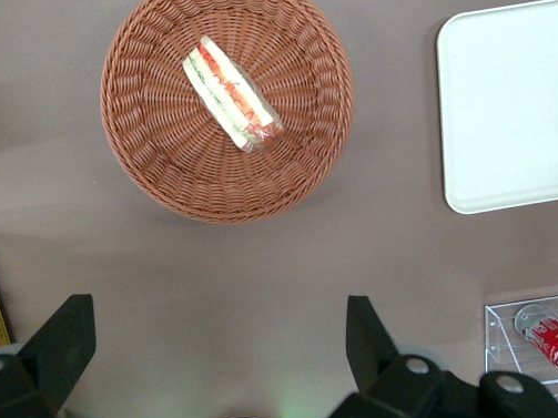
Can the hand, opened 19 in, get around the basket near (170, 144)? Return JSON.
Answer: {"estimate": true}
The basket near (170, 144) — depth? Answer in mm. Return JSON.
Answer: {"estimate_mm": 550}
